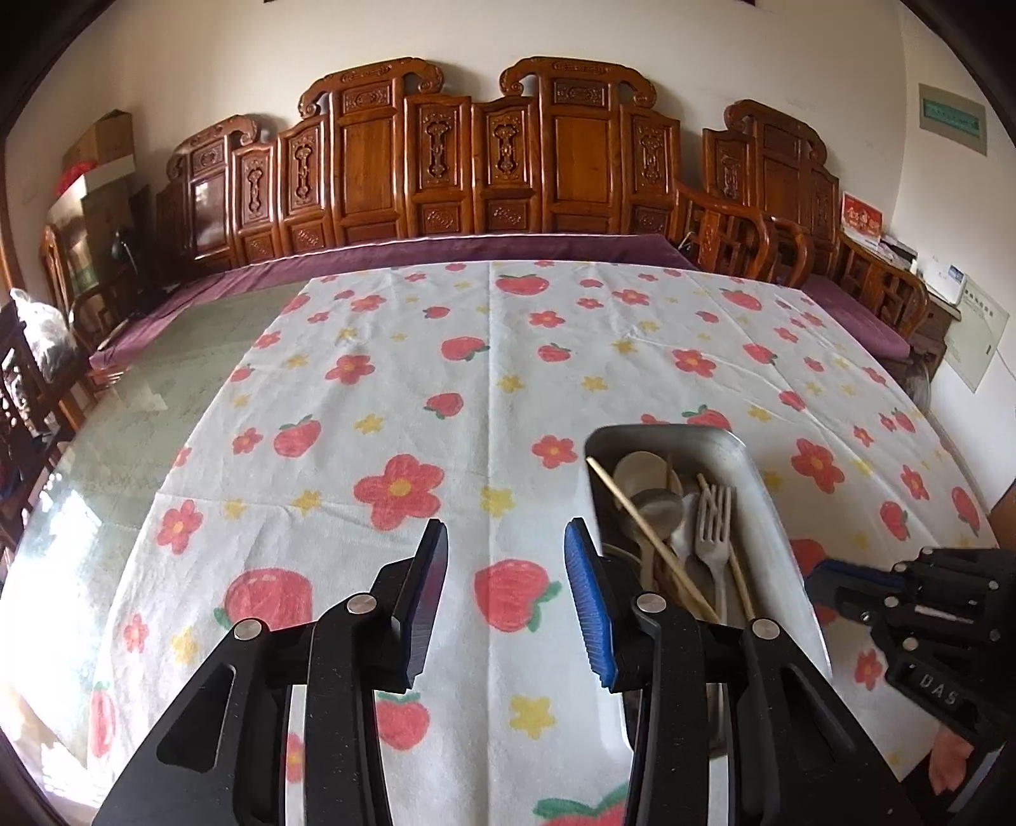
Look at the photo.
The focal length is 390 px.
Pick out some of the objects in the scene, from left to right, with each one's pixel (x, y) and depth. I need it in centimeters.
1. floral tablecloth: [377, 404]; 35.4 cm
2. purple seat cushion: [646, 250]; 101.4 cm
3. metal spoon: [663, 509]; 24.1 cm
4. silver fork: [712, 541]; 23.5 cm
5. metal tray: [761, 541]; 21.0 cm

